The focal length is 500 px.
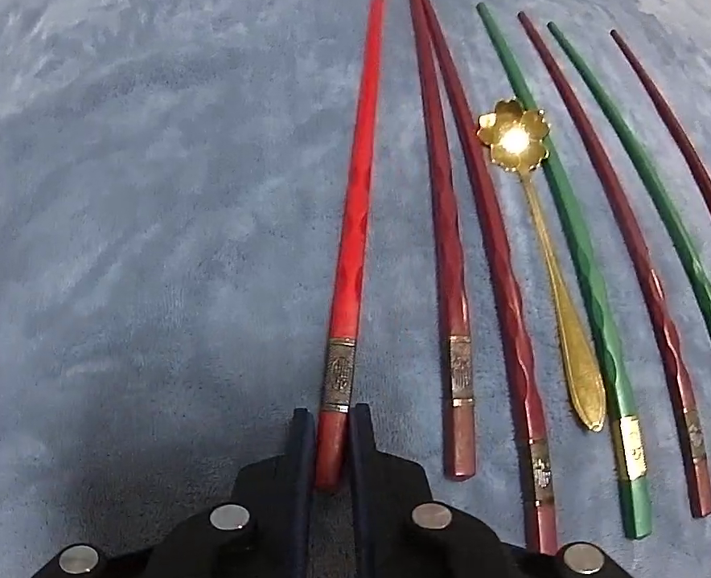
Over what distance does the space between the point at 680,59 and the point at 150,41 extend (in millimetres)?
298

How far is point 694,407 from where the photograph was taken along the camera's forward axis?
14.0 centimetres

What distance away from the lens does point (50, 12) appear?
0.187 metres

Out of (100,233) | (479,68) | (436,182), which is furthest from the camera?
(479,68)

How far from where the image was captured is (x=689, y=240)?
168 millimetres

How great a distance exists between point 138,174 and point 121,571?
0.129 m

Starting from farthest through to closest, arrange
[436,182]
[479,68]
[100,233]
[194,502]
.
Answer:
[479,68] → [436,182] → [100,233] → [194,502]

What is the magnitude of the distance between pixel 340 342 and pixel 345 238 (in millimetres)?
34

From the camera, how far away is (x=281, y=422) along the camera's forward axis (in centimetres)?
12.8

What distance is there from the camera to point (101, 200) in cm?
14.7

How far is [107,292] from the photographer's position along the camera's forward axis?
0.136 meters

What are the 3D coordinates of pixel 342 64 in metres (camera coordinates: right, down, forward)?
(-0.005, -0.090, 0.184)

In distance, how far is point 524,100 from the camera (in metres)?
0.187

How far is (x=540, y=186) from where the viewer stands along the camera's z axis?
0.172 m

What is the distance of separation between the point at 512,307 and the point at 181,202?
109 millimetres

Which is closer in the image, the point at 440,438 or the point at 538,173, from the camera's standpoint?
the point at 440,438

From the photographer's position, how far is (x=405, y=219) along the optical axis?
0.158m

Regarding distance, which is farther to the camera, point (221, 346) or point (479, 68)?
point (479, 68)

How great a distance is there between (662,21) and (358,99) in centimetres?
24.9

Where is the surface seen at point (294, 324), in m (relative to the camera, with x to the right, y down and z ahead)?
(-0.017, 0.010, 0.139)

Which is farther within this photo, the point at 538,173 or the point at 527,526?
the point at 538,173

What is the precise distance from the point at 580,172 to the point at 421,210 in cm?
7.3

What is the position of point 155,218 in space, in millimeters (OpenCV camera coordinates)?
(-63, -23, 147)
